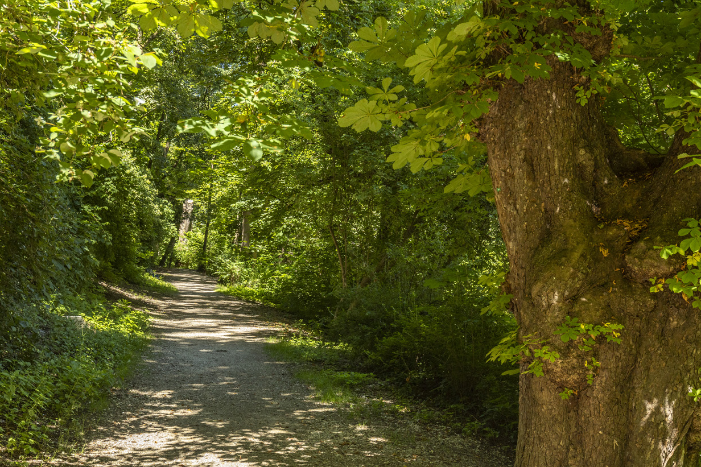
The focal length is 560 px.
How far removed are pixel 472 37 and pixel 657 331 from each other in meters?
2.40

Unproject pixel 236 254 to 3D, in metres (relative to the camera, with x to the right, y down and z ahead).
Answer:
(-5.19, 0.95, 25.15)

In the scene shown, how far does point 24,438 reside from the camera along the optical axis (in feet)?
16.2

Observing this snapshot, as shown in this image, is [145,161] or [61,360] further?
[145,161]

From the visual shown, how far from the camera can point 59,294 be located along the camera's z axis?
845 cm

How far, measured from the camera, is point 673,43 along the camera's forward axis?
4.50 m

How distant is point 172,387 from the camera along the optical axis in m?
8.04

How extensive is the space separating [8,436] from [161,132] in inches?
720

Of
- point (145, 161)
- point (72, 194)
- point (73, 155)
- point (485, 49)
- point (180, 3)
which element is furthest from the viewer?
point (145, 161)

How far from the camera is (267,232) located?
17.3m

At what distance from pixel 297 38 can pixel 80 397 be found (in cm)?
528

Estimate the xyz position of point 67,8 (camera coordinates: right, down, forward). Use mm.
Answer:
(-1447, -1154, 2776)

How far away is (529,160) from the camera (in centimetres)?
415

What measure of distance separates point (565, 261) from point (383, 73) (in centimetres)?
720

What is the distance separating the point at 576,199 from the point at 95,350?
23.6 feet

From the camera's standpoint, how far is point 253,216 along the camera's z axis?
57.3ft

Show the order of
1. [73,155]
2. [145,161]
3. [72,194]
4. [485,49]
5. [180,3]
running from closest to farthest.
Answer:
[73,155] → [180,3] → [485,49] → [72,194] → [145,161]

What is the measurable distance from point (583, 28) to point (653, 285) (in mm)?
1832

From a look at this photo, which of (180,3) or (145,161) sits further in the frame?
(145,161)

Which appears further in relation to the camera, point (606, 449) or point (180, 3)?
point (606, 449)

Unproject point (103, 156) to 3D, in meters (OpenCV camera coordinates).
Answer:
(-1.13, -0.36, 2.51)

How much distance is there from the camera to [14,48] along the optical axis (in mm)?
3004

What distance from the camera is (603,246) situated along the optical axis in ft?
13.4
